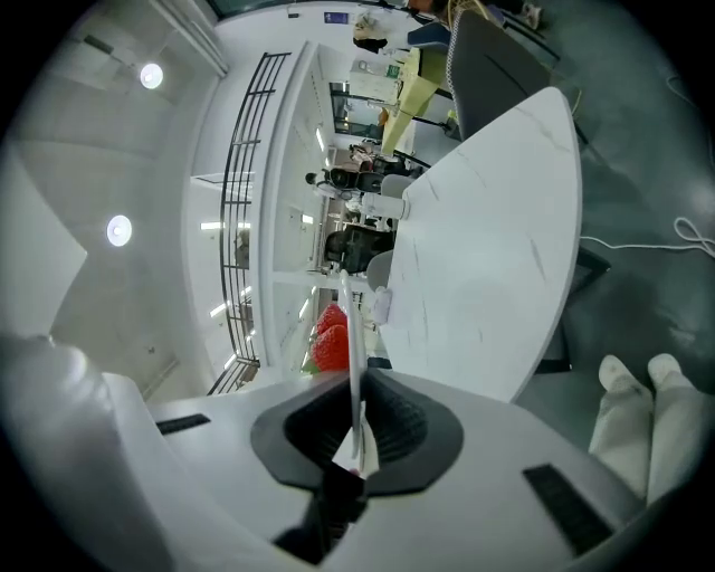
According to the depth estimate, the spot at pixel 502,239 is 21cm from the camera.
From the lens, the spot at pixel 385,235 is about 148cm away.
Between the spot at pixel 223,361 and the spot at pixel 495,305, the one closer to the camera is the spot at pixel 495,305.
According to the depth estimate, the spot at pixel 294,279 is 338cm from the camera.
